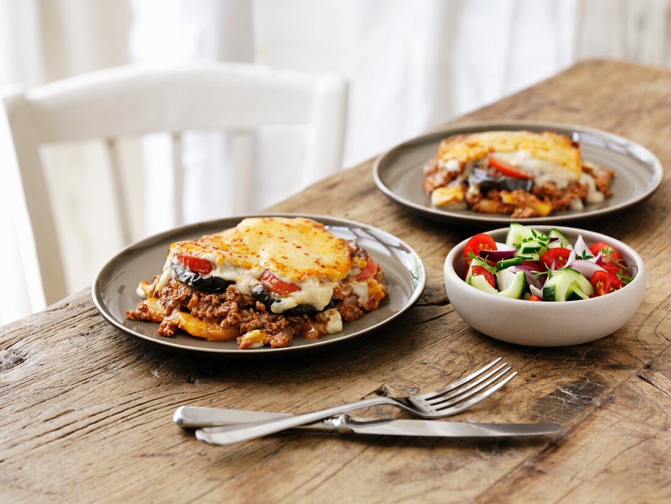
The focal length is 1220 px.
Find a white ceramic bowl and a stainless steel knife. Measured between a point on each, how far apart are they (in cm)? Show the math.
White ceramic bowl: pixel (545, 313), depth ~ 74.9 cm
Stainless steel knife: pixel (352, 424), depth ~ 70.0 cm
Offset in the image plane ~ 13.5 cm
Depth offset = 74.9 - 70.0 = 4.9 cm
Straight-line distance = sqrt(offset in the image plane**2 + depth offset**2) = sqrt(13.5**2 + 4.9**2) = 14.4 cm
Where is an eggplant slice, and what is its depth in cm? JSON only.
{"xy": [291, 311], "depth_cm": 77.4}
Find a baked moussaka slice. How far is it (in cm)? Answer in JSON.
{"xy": [262, 283], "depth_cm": 77.9}
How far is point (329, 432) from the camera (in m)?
0.704
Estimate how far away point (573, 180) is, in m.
0.969
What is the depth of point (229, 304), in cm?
78.0
